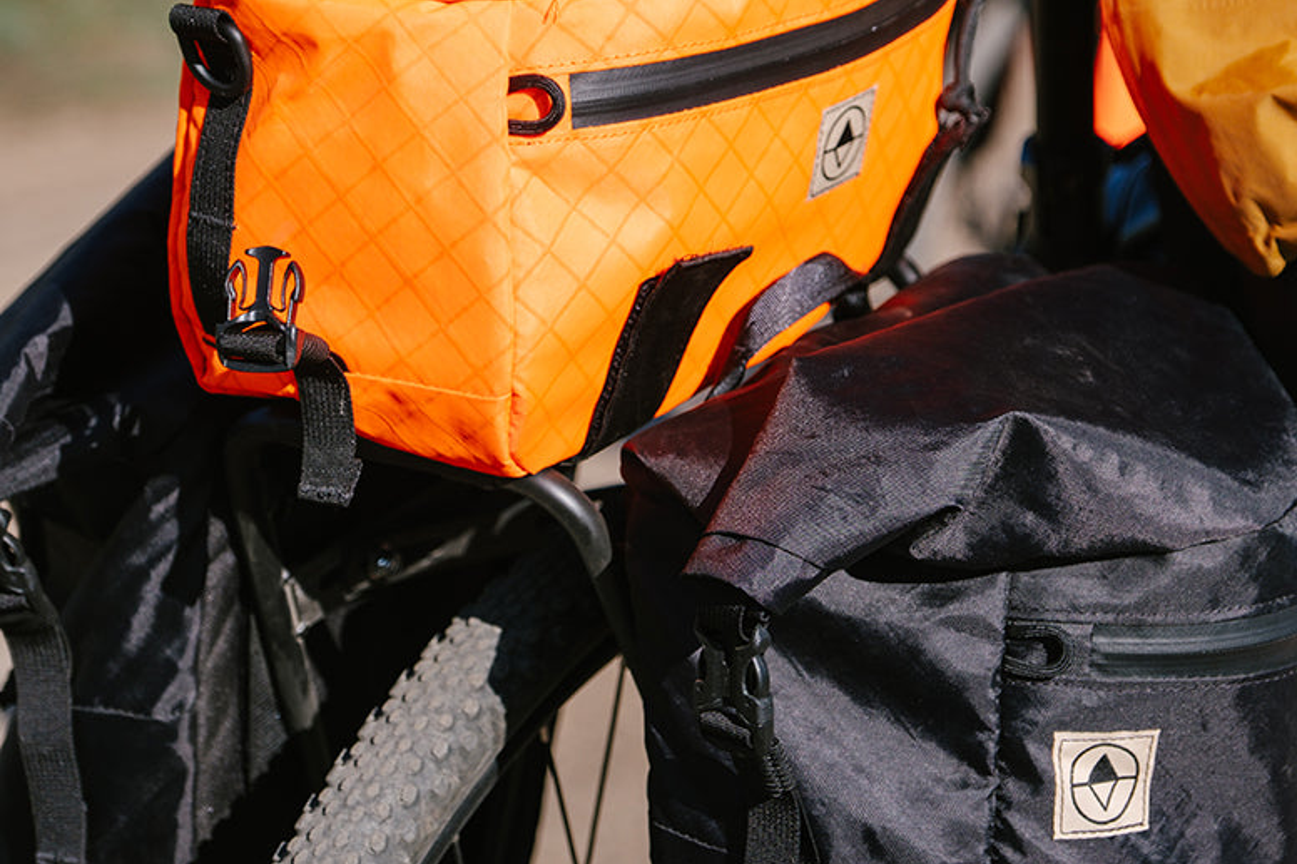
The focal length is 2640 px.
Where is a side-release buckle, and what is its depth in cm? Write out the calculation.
Pixel: (736, 682)
Endpoints: (724, 605), (759, 764)
Span in the image = sqrt((759 - 724)^2 + (764 - 605)^2) = 163 px
Actual span ≈ 6.1 cm
Depth = focal length * actual span / span in the image = 2640 * 6.1 / 163 = 98.8 cm
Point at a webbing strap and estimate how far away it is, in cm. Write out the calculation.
Pixel: (214, 263)
Endpoints: (174, 7), (326, 503)
Span in the image = sqrt((326 - 174)^2 + (503 - 7)^2) = 519 px
Actual span ≈ 20.3 cm
Depth = focal length * actual span / span in the image = 2640 * 20.3 / 519 = 103.3 cm
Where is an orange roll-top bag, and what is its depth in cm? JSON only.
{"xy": [559, 12], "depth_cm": 100.3}
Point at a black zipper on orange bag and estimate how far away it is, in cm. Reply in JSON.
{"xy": [742, 60], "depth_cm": 105.5}
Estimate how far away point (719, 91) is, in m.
1.051
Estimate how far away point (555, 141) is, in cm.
100.9
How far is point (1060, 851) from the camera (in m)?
1.030
